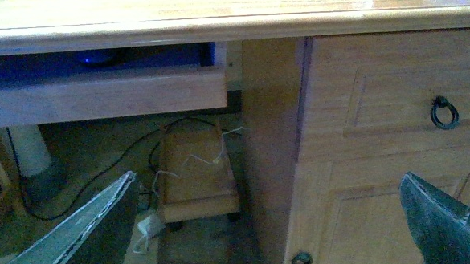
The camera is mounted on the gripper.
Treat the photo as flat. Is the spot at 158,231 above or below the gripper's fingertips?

below

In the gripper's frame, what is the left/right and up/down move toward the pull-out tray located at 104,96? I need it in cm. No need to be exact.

left 15 centimetres; down 9 centimetres

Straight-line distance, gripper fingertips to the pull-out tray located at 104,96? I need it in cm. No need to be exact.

29 centimetres

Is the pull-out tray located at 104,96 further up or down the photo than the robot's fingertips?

up

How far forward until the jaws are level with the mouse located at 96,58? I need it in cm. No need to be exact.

25 centimetres

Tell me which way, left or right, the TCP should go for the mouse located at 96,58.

left

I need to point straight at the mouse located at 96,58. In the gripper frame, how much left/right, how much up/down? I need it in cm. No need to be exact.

left 16 centimetres; down 5 centimetres

